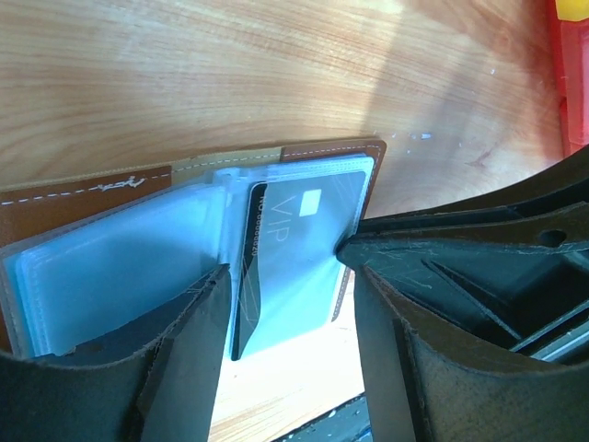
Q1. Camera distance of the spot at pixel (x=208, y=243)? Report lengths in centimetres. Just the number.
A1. 13.3

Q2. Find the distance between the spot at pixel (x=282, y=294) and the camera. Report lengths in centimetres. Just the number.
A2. 17.0

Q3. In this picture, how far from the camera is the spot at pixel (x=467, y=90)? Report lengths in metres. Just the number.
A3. 0.203

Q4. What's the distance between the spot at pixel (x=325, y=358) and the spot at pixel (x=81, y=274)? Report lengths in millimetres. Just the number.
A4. 178

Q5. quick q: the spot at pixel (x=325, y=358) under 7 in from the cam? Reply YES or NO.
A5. NO

